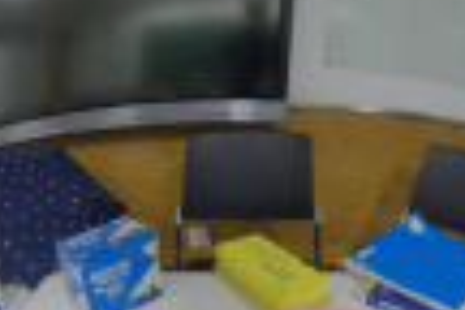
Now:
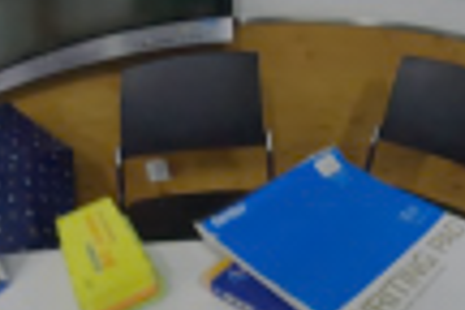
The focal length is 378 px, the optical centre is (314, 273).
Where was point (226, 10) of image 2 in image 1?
[281, 92]
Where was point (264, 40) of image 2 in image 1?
[308, 125]
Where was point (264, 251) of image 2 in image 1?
[400, 275]
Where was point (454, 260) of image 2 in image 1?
out of view
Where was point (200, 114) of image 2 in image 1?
[258, 185]
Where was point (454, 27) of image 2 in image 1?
out of view
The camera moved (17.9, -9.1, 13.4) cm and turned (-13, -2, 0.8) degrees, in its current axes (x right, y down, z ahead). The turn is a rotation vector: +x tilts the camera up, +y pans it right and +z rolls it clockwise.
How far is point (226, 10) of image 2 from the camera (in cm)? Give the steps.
Match in image 1: (281, 92)
Lens distortion: too large to triangulate
Depth ≈ 91.8 cm
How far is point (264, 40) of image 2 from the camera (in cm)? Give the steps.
Match in image 1: (308, 125)
Lens distortion: too large to triangulate
Depth ≈ 108.8 cm
